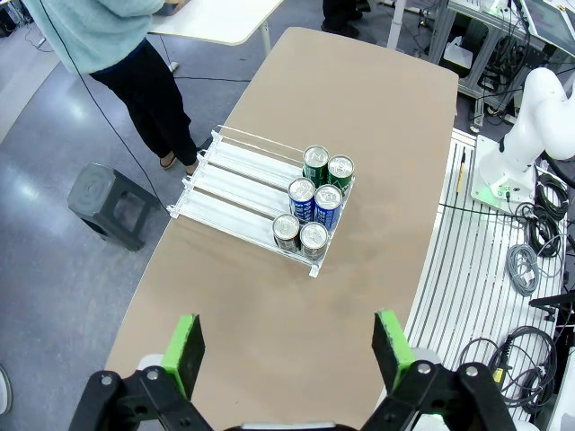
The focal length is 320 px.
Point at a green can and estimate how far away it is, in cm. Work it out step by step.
Position in the image: (316, 156)
Endpoints: (304, 165), (327, 167)
Size in pixels = √((327 - 304)² + (167 - 165)²) = 23 px
Physical size ≈ 4.6 cm
Distance from the camera = focal length × physical size / size in pixels = 320 × 4.6 / 23 = 64.0 cm
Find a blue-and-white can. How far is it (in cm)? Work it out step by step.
Position in the image: (302, 189)
Endpoints: (290, 200), (314, 200)
Size in pixels = 314 - 290 = 24 px
Physical size ≈ 4.4 cm
Distance from the camera = focal length × physical size / size in pixels = 320 × 4.4 / 24 = 58.7 cm
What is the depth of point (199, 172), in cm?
78.6
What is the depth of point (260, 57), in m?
2.156
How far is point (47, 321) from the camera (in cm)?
152.9
